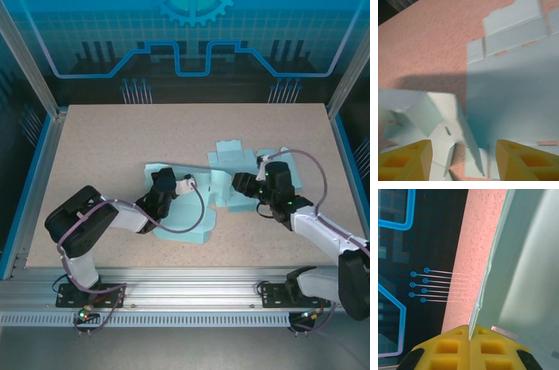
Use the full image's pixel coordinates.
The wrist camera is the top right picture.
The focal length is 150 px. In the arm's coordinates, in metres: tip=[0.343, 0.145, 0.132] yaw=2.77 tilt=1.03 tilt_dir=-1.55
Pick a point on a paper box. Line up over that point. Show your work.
Paper box: at (521, 86)
Where the gripper would land: (515, 154)
Gap right in the image ~ 0.023 m
Gap up in the image ~ 0.089 m
Image right, in the arm's axes = (cos(yaw), sin(yaw)) = (cos(2.77), sin(2.77)) = (-0.932, 0.363)
Image up, in the arm's axes = (-sin(yaw), cos(yaw)) = (-0.363, -0.932)
Move = gap right * image right + gap up * image up = 0.023 * (-0.932, 0.363) + 0.089 * (-0.363, -0.932) = (-0.054, -0.075) m
Target = tip + move = (0.343, 0.145) + (-0.054, -0.075) = (0.289, 0.070) m
Length of the move = sqrt((-0.054)**2 + (-0.075)**2) = 0.092 m
Lined up before moving (within 0.02 m)? 0.092 >= 0.02, so no
